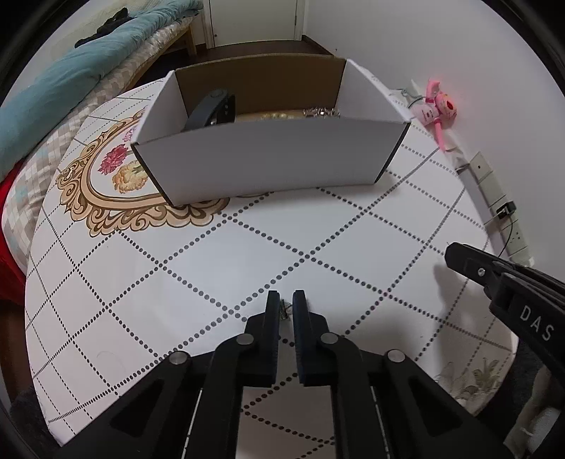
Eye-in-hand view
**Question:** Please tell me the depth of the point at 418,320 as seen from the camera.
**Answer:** Around 0.132 metres.

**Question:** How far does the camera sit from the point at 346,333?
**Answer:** Close to 0.129 metres.

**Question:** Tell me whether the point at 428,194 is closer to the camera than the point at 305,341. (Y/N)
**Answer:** N

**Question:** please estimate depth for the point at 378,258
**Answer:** The point at 378,258 sits about 0.150 metres away.

